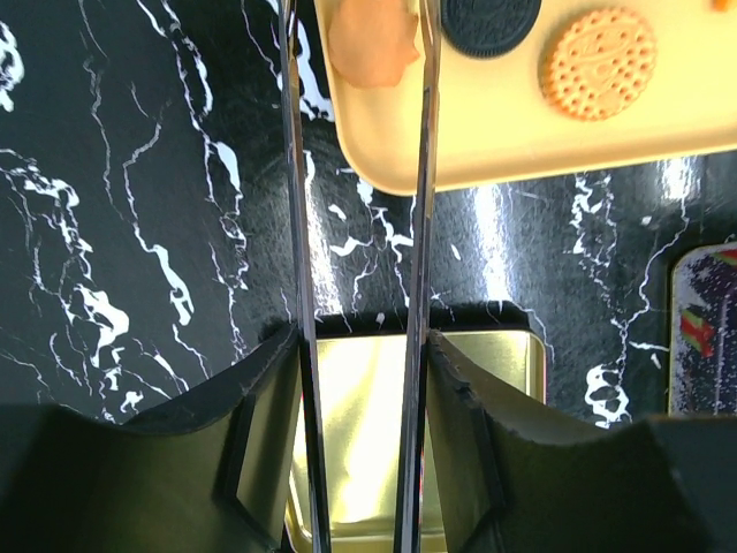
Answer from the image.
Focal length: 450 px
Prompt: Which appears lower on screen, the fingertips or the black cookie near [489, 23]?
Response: the fingertips

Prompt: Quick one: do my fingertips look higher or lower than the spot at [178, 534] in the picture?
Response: higher

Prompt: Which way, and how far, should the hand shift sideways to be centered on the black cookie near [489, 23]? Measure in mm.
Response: right by 55 millimeters

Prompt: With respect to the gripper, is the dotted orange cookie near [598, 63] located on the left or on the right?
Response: right

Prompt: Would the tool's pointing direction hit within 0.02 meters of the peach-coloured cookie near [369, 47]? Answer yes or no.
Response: no

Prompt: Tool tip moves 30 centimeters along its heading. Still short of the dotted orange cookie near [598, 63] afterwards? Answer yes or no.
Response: no

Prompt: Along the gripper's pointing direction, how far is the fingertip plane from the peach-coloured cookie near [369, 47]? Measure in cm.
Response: 13.0 centimeters

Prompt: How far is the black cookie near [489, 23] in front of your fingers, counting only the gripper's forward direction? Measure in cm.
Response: 13.5 centimeters

